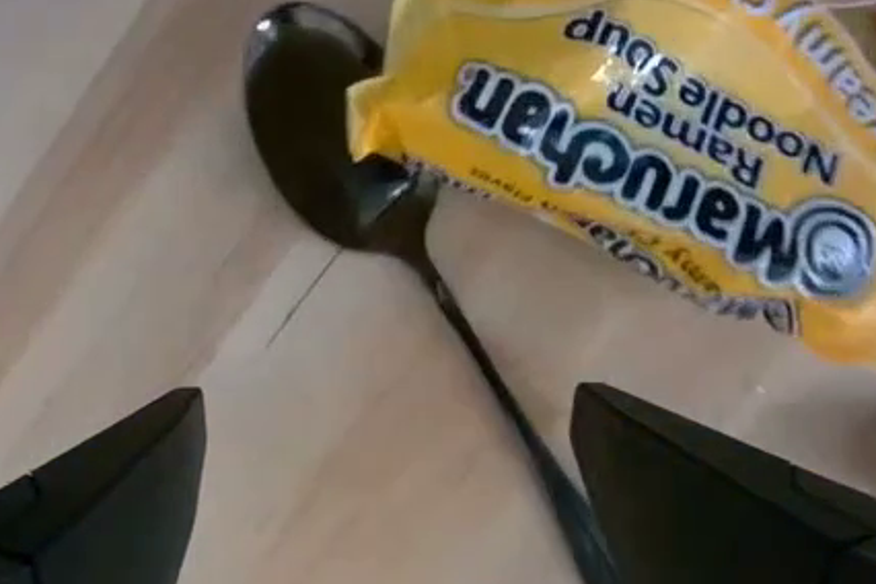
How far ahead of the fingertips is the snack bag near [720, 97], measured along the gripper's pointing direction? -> Looks like 5.5 cm.
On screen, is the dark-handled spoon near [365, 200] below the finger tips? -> No.
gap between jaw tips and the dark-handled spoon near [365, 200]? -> Something like 8.3 cm.
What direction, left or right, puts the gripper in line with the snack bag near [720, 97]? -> The snack bag near [720, 97]? right.
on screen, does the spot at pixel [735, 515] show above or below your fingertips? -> In the picture, the spot at pixel [735, 515] is below the fingertips.
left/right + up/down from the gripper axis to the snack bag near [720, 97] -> Move the gripper 7.2 cm right and 4.8 cm up.
